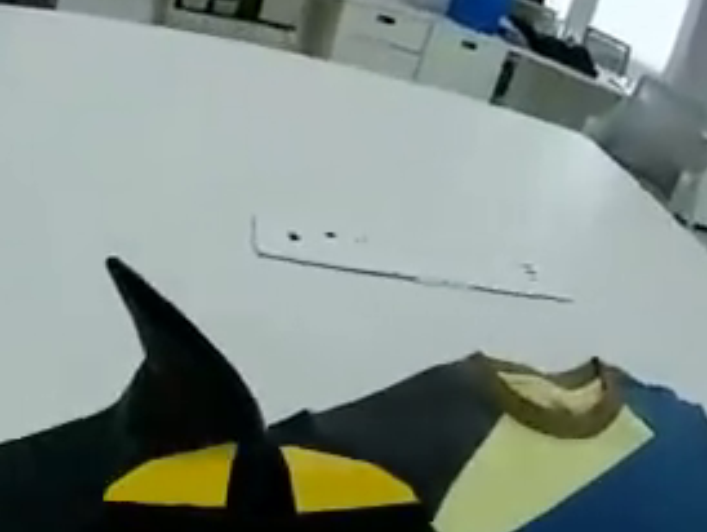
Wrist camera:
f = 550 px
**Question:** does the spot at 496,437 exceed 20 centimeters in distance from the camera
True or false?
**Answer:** true

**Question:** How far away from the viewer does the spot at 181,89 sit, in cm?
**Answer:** around 59.4 centimeters

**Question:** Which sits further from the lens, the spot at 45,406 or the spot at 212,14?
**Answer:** the spot at 212,14

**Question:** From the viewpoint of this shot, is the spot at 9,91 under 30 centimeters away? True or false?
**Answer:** false

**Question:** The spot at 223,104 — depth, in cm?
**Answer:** around 59.1 centimeters

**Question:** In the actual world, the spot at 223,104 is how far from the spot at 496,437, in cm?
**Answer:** around 46.6 centimeters

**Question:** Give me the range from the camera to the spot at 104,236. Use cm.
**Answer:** around 34.0 centimeters

